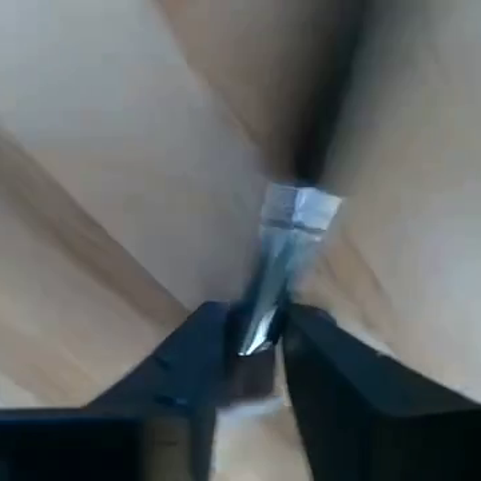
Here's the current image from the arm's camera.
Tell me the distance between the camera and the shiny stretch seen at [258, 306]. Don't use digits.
Nine centimetres.
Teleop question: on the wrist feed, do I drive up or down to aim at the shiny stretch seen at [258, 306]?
Up.
